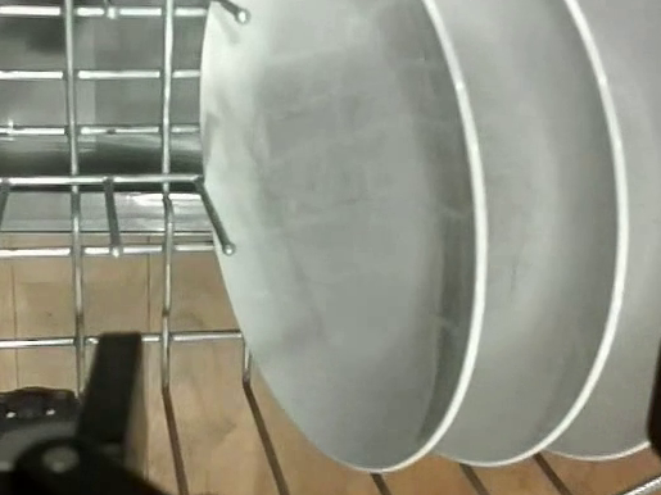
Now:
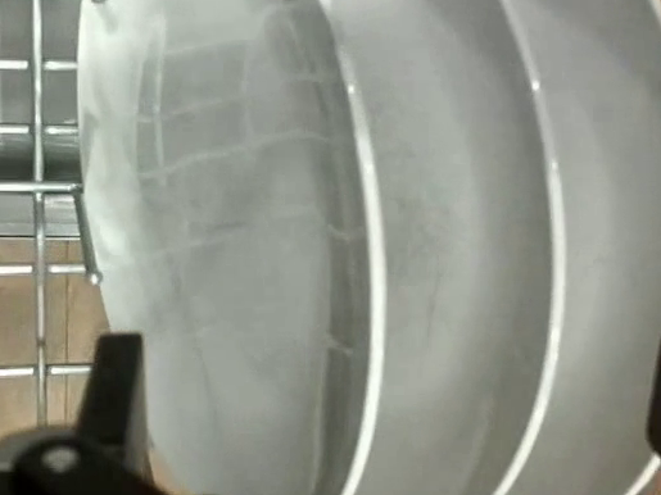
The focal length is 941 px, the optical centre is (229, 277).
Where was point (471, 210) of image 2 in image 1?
[550, 182]
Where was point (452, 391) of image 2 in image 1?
[535, 330]
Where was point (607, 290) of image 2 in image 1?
out of view
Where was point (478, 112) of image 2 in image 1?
[555, 103]
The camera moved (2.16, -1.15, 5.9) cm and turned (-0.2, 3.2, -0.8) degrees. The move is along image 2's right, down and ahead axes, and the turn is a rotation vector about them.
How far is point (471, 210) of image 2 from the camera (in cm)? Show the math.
In image 1: (550, 182)
Lens distortion: small
Corrected for the turn = (550, 182) rotated by (0.2, -3.2, 0.8) degrees = (494, 184)
Shift in y = 184 - 210 = -26 px
Pixels from centre = 184 - 277 = -93 px
Depth = (focal length × move down - pixels from centre × move ahead) / shift = (941 × (-1.15) - (-93) × 5.9) / (-26) = (-1082.15 - (-548.7)) / (-26) = -533.45 / (-26) = 20.5 cm
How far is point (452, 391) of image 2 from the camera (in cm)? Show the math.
In image 1: (535, 330)
Lens distortion: small
Corrected for the turn = (535, 330) rotated by (0.2, -3.2, 0.8) degrees = (477, 330)
Shift in y = 330 - 391 = -61 px
Pixels from centre = 330 - 277 = 53 px
Depth = (focal length × move down - pixels from centre × move ahead) / shift = (941 × (-1.15) - 53 × 5.9) / (-61) = (-1082.15 - 312.7) / (-61) = -1394.85 / (-61) = 22.9 cm
